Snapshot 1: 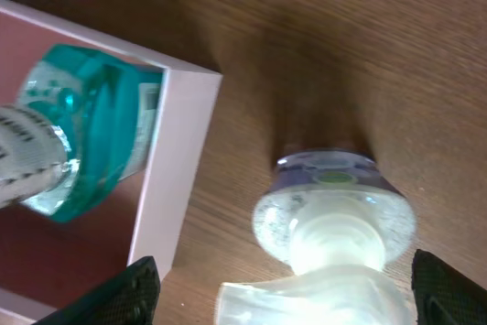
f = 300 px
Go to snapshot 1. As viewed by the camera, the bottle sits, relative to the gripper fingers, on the left.
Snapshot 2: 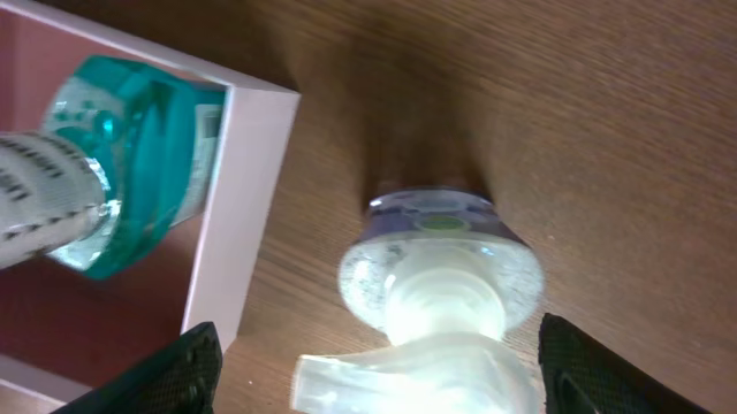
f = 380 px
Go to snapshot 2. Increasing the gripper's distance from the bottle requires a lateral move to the right.
